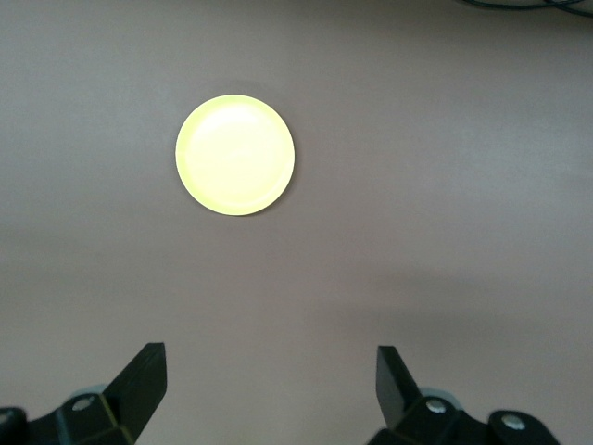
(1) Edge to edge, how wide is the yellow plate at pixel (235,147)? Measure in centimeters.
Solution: 18.6 centimeters
